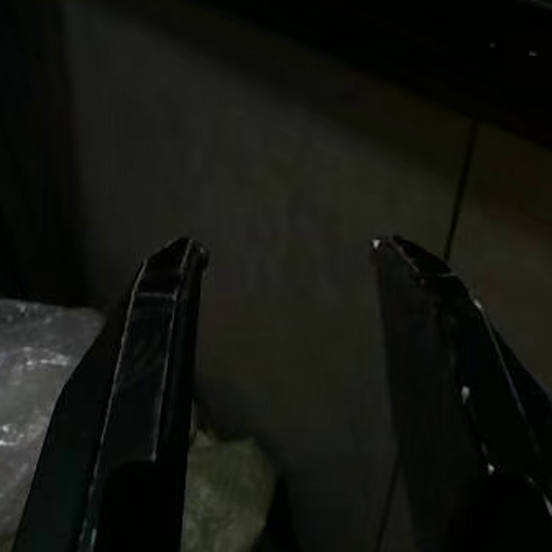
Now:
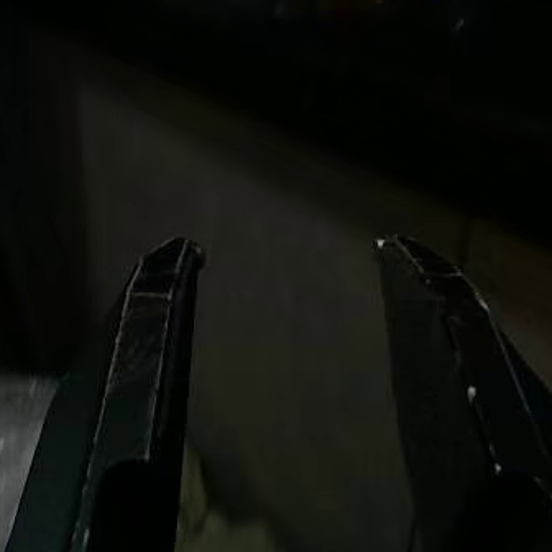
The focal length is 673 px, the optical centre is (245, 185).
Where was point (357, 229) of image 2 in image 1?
[358, 137]
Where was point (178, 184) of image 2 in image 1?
[170, 96]
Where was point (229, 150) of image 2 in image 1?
[223, 57]
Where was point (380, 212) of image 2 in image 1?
[382, 119]
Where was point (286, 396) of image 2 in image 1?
[279, 315]
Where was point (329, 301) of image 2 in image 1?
[325, 215]
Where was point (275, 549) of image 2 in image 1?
[264, 465]
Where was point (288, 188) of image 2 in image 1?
[285, 96]
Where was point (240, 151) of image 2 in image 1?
[235, 58]
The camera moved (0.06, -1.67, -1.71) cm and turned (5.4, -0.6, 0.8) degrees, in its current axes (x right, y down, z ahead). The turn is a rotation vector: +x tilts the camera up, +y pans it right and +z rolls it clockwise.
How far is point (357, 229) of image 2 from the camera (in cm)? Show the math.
Match in image 1: (358, 137)
Lens distortion: small
With the camera's turn undone = (358, 137) rotated by (-5.4, 0.6, -0.8) degrees = (365, 199)
Disparity in y = 199 - 229 = -30 px
Pixels from centre = 199 - 185 = 14 px
Depth = (focal length * move down - pixels from centre * move ahead) / disparity = (673 * (-1.67) - 14 * (-1.71)) / (-30) = (-1123.91 - (-23.94)) / (-30) = -1099.97 / (-30) = 36.7 cm
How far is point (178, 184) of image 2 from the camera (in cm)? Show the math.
Match in image 1: (170, 96)
Lens distortion: small
With the camera's turn undone = (170, 96) rotated by (-5.4, 0.6, -0.8) degrees = (177, 161)
Disparity in y = 161 - 184 = -23 px
Pixels from centre = 161 - 185 = -24 px
Depth = (focal length * move down - pixels from centre * move ahead) / disparity = (673 * (-1.67) - (-24) * (-1.71)) / (-23) = (-1123.91 - 41.04) / (-23) = -1164.95 / (-23) = 50.6 cm
